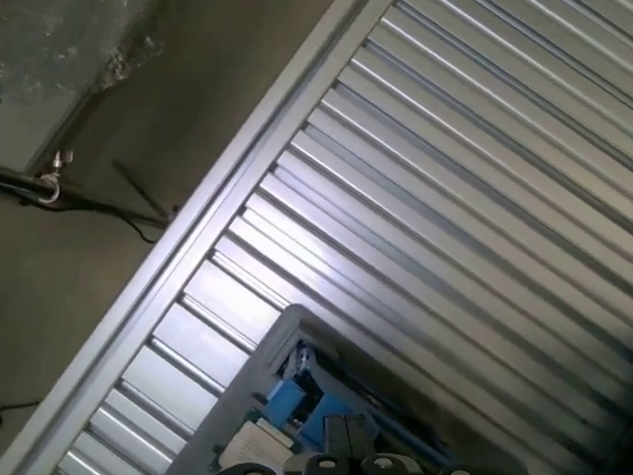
### Is point [350, 2] nearer the camera than point [134, 110], or is it the reverse?
A) point [350, 2]
B) point [134, 110]
A)

### Can you measure point [134, 110] to point [586, 434]?
A) 0.70 m
B) 0.41 m
C) 1.21 m
C)

### Which is closer to where the photo was taken from, point [586, 434] or point [134, 32]?
A) point [134, 32]
B) point [586, 434]
B)

